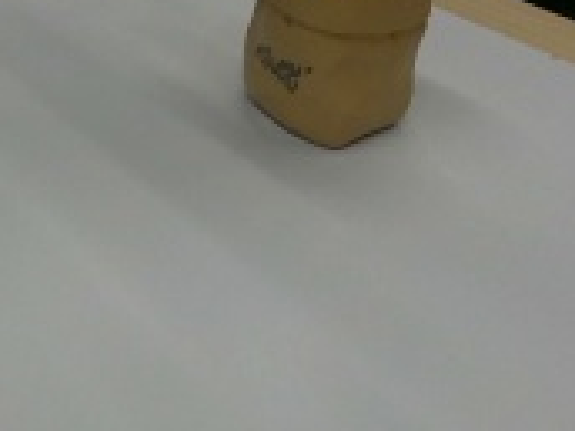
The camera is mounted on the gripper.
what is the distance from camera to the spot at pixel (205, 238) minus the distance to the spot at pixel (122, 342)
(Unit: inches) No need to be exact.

2 inches

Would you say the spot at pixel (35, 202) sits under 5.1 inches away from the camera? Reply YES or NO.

NO

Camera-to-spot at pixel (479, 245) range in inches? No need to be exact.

12 inches

